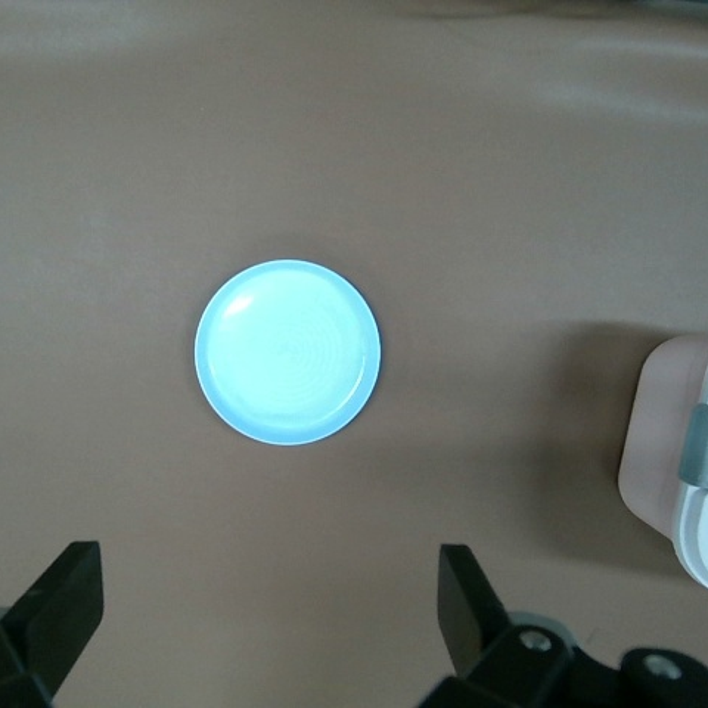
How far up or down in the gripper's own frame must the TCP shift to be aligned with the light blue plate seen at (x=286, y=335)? up: 5.0 centimetres
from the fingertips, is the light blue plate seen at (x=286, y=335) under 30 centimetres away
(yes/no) no
